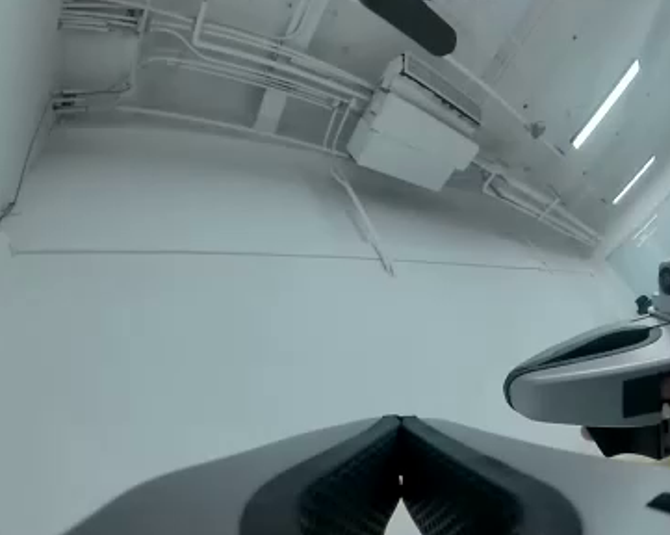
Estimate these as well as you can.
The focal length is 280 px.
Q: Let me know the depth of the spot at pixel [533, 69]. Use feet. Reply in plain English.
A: From where the picture was taken, the spot at pixel [533, 69] is about 6.2 feet away.
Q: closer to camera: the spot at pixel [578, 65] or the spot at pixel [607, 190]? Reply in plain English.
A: In this photo, of the spot at pixel [578, 65] and the spot at pixel [607, 190], the one closer to the camera is the spot at pixel [578, 65].
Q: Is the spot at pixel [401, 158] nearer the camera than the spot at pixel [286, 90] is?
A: no
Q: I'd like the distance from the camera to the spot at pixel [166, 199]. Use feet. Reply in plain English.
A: The distance from the camera to the spot at pixel [166, 199] is 4.0 feet.
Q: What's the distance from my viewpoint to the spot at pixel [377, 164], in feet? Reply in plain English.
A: In this image, the depth of the spot at pixel [377, 164] is roughly 6.1 feet.
